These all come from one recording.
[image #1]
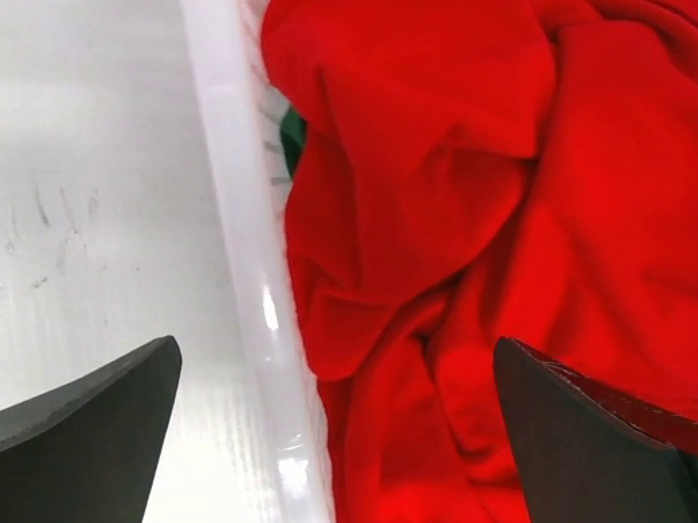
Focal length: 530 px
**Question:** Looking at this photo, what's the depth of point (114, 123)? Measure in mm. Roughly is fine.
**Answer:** Maybe 220 millimetres.

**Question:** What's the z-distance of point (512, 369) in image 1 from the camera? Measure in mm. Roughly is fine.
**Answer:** About 136 millimetres.

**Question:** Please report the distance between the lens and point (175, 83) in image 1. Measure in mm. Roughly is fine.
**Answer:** The depth is 225 millimetres.

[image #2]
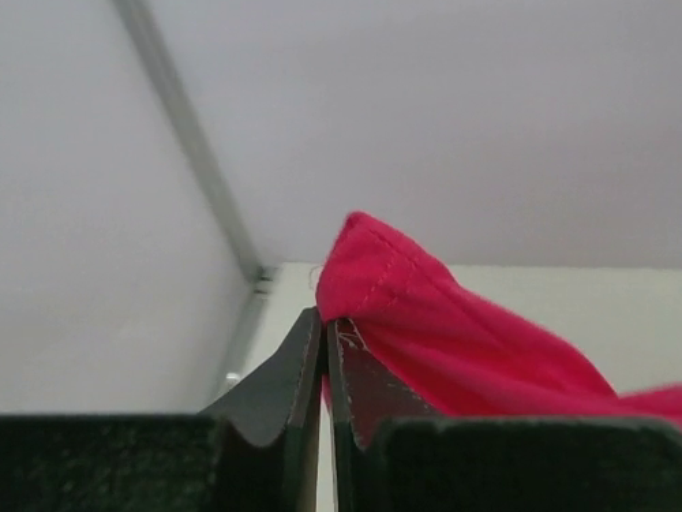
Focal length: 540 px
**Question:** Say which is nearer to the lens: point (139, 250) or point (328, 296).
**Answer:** Point (328, 296), it seems.

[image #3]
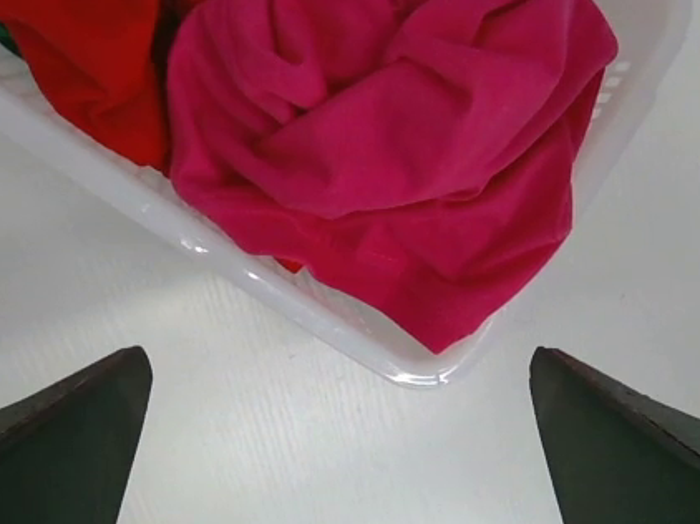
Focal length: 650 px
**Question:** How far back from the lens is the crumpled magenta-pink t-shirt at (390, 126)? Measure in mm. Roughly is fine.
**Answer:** It's about 251 millimetres away.

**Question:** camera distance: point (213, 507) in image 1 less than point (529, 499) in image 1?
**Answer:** No

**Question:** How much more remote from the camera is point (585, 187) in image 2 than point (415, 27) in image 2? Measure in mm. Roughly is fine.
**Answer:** It's 110 millimetres farther away.

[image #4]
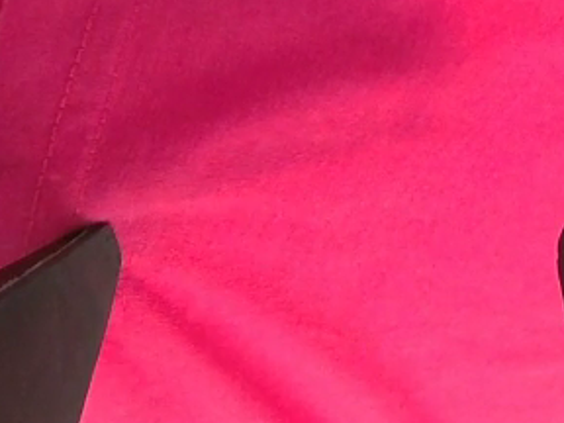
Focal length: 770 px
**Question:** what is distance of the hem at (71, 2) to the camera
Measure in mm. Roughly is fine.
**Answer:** Roughly 127 millimetres from the viewpoint.

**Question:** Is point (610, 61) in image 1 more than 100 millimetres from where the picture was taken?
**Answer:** Yes

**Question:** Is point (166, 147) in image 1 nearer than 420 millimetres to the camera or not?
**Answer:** Yes

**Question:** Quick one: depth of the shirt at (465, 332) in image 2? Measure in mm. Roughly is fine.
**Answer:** The shirt at (465, 332) in image 2 sits about 158 millimetres away.

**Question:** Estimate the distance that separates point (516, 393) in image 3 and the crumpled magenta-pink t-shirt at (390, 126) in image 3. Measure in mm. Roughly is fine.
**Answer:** It's about 272 millimetres.

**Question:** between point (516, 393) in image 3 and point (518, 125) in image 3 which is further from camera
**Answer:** Farther: point (516, 393) in image 3

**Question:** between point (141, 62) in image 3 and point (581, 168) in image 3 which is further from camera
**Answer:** My answer is point (581, 168) in image 3.

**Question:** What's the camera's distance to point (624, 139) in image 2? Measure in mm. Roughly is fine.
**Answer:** It's about 638 millimetres away.

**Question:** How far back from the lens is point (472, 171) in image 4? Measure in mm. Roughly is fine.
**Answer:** Point (472, 171) in image 4 sits about 179 millimetres away.

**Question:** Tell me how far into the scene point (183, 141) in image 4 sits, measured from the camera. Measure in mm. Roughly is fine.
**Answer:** Roughly 147 millimetres.

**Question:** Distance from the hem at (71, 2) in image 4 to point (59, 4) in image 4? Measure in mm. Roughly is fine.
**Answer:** Approximately 2 millimetres.

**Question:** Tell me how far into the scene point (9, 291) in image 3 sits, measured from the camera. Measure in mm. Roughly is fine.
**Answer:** I'd estimate 340 millimetres.

